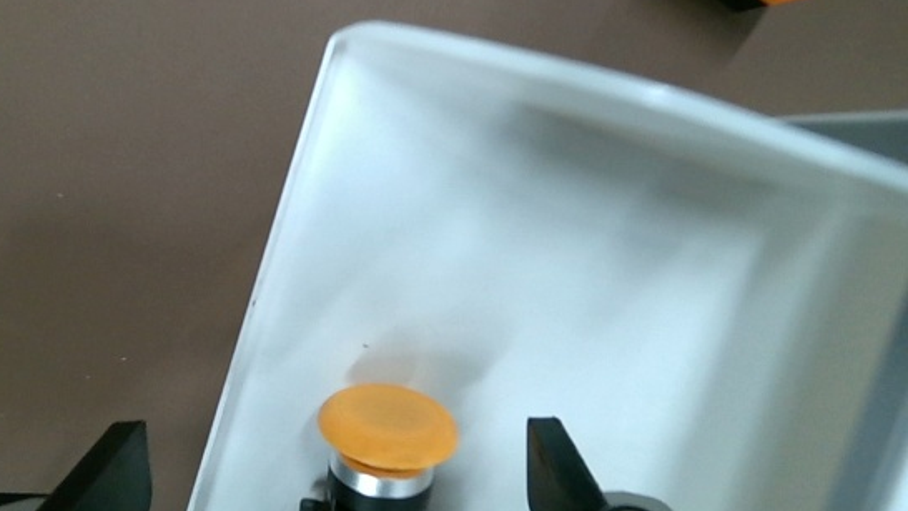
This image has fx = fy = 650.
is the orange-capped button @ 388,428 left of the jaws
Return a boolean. False
